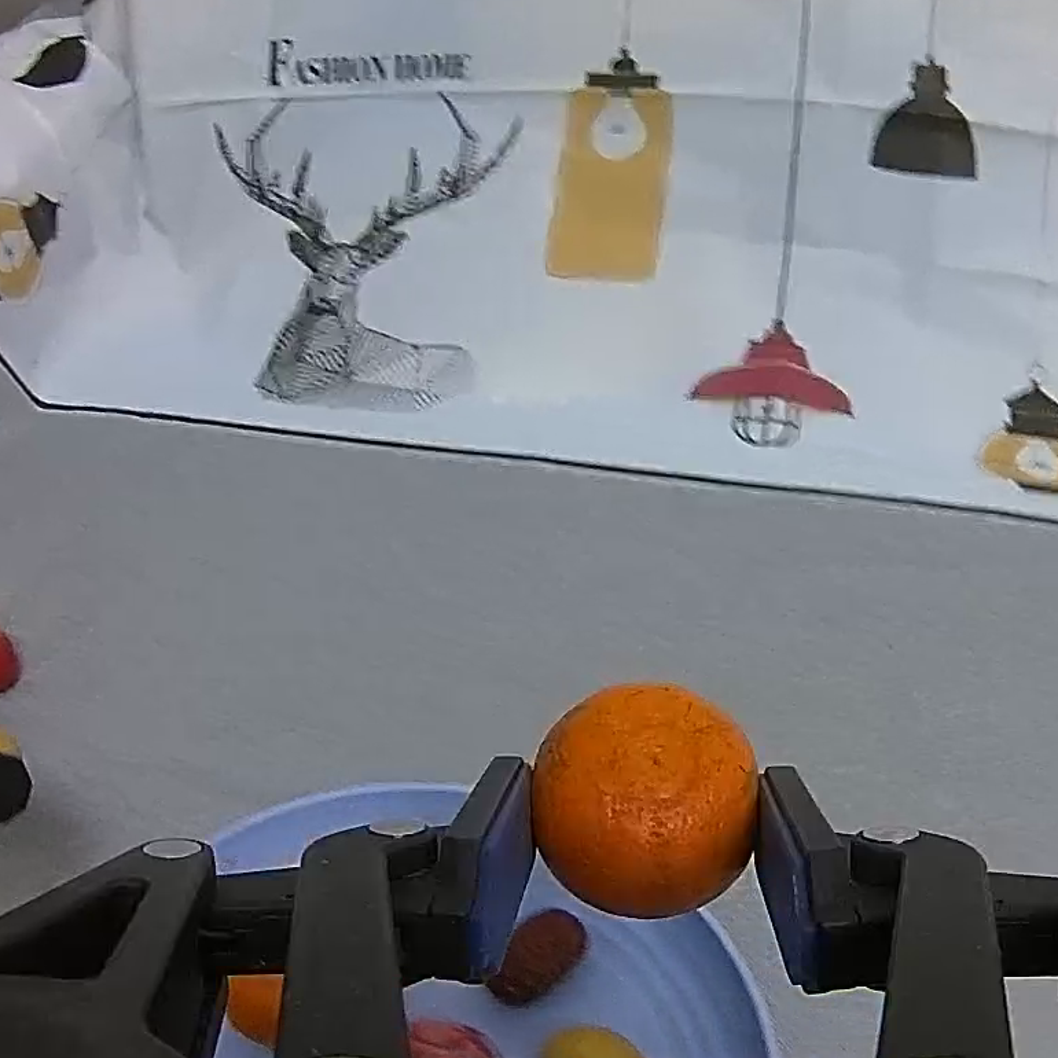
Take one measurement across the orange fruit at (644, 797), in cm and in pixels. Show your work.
Physical size ~ 3.3 cm
Edge pixels: (644, 684), (644, 917)
Size in the image = 917 - 684 = 233 px
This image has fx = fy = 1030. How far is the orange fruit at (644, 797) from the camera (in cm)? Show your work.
Distance from the camera = focal length * physical size / size in the image = 1030 * 3.3 / 233 = 14.6 cm
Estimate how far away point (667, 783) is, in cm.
13.5
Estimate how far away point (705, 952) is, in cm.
26.7
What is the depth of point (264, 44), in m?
0.538
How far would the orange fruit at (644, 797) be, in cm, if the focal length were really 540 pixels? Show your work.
Distance from the camera = focal length * physical size / size in the image = 540 * 3.3 / 233 = 7.6 cm
